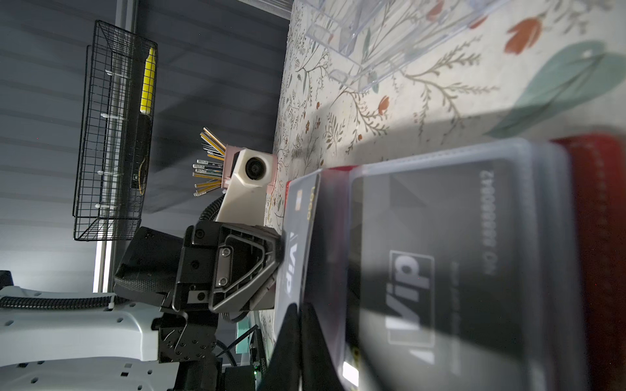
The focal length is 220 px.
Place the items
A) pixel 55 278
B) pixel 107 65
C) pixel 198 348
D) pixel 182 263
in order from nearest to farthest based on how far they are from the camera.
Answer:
1. pixel 182 263
2. pixel 198 348
3. pixel 107 65
4. pixel 55 278

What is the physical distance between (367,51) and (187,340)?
1.039 ft

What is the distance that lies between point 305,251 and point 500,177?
78 mm

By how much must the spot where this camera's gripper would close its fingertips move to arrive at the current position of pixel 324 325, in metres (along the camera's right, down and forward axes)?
(0.009, 0.007, 0.007)

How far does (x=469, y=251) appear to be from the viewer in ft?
0.205

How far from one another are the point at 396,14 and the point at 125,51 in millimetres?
612

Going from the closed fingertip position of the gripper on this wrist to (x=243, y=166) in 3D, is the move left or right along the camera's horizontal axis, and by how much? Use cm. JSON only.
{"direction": "left", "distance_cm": 5.6}

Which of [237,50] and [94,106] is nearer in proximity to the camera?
[94,106]

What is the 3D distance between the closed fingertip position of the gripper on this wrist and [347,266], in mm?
29

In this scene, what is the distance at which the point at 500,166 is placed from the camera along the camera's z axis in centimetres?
6.0

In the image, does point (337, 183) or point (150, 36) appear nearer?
point (337, 183)

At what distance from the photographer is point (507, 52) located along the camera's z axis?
0.083m

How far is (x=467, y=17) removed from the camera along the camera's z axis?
0.329 feet

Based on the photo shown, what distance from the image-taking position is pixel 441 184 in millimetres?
71

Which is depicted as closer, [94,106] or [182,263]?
[182,263]

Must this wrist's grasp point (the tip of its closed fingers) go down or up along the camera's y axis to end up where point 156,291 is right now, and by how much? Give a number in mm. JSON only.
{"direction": "down", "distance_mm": 36}

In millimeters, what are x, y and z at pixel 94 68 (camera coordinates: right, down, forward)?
(-466, -258, 487)

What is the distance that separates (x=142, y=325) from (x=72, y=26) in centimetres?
66.0

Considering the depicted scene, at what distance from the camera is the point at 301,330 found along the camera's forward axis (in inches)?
3.14

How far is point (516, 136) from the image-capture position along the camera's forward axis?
0.077 m

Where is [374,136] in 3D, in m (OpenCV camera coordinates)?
(0.051, -0.038, 0.159)

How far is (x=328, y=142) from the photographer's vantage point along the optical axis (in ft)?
0.782

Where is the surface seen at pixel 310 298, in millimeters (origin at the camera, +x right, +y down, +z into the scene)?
(3, 48, 105)

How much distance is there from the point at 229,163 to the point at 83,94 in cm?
39.9

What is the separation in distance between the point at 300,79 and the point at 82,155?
52.6 centimetres

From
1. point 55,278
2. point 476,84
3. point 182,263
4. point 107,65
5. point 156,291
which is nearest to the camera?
point 476,84

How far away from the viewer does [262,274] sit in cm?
14.3
